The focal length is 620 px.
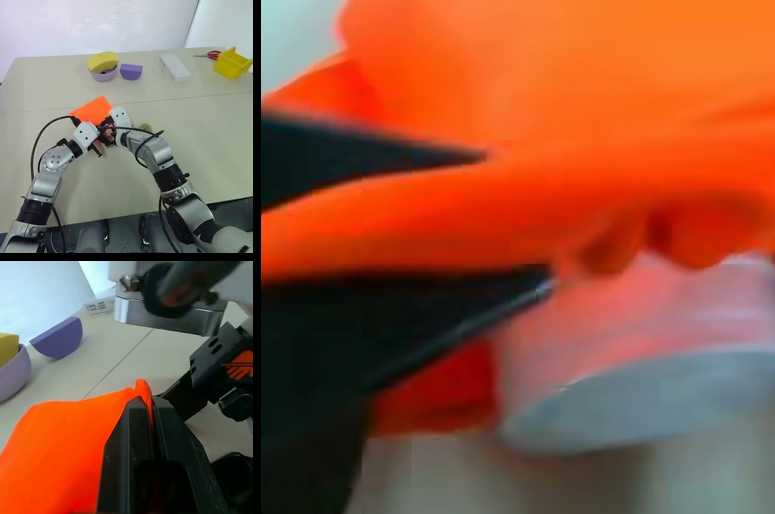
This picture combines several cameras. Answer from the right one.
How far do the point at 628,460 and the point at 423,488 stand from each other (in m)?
0.033

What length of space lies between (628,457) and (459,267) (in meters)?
0.048

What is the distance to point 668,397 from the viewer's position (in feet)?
0.254

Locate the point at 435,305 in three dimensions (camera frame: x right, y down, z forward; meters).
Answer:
(-0.008, 0.005, 0.062)

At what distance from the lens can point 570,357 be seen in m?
0.072

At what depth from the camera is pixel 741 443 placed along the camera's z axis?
0.092 m

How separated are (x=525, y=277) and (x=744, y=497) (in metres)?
0.051

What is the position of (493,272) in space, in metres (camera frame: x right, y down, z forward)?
(-0.003, 0.002, 0.067)

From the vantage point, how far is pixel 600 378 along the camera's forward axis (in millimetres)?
71

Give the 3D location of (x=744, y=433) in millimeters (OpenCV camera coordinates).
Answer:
(35, 27, 92)

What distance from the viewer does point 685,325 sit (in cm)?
7.3

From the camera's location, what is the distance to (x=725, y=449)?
9.2cm

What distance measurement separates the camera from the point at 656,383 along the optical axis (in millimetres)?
75

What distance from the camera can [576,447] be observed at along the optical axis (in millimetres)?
83

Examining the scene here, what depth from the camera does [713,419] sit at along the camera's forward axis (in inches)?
3.52

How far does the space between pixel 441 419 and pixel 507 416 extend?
0.64 inches

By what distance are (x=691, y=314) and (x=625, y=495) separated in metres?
0.036
